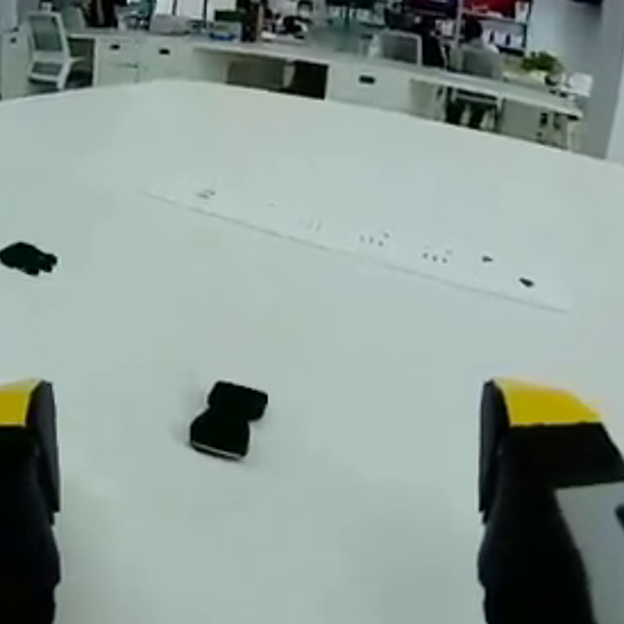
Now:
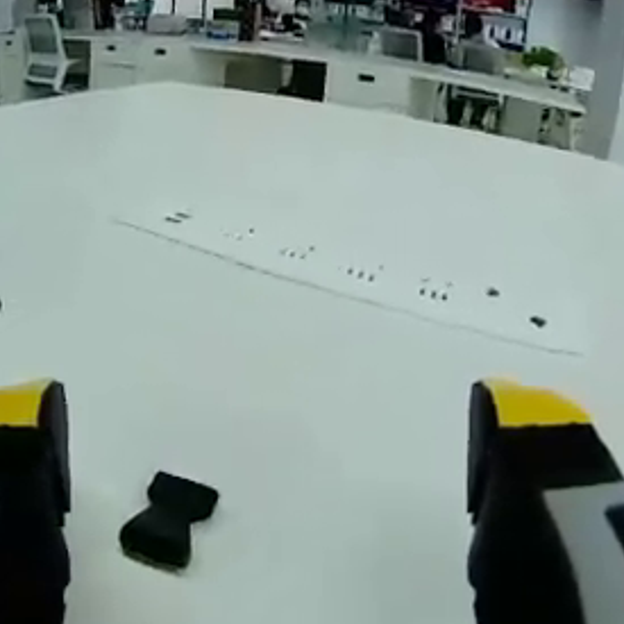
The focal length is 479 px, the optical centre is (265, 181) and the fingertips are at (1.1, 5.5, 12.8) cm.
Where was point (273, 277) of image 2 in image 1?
[291, 242]
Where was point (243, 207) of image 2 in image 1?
[261, 186]
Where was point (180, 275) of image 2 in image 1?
[203, 242]
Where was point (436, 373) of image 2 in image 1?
[437, 335]
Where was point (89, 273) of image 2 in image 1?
[128, 237]
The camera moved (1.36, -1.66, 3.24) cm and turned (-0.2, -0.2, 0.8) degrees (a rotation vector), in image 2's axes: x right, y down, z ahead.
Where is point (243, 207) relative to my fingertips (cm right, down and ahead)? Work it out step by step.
Match in image 1: (261, 186)
Lens distortion: small
Corrected for the turn = (261, 186) rotated by (0.2, 0.2, -0.8) degrees = (263, 184)
Shift in y = 184 - 207 = -23 px
Pixels from centre = 184 - 181 = 3 px
Depth = (focal length × move down - pixels from centre × move ahead) / shift = (479 × (-1.66) - 3 × 3.24) / (-23) = (-795.14 - 9.72) / (-23) = -804.86 / (-23) = 35.0 cm
Right of the camera = (x - centre x) × depth / focal length = (243 - 265) × 35.0 / 479 = -1.6 cm
Down from the camera = (y - centre y) × depth / focal length = (207 - 181) × 35.0 / 479 = 1.9 cm
From the fingertips = (right, down, depth) - fingertips = (-1.6, 1.9, 35.0) - (1.1, 5.5, 12.8) = (-2.7, -3.6, 22.2) cm
Between the fingers? no
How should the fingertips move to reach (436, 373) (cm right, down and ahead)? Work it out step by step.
Match in image 1: (437, 335)
Lens distortion: too large to triangulate
Depth ≈ 18.3 cm
Right of the camera ≈ 7.3 cm
Down from the camera ≈ 8.2 cm
From the fingertips = (right, down, depth) - fingertips = (7.3, 8.2, 18.3) - (1.1, 5.5, 12.8) = (6.2, 2.7, 5.5) cm
Between the fingers? no
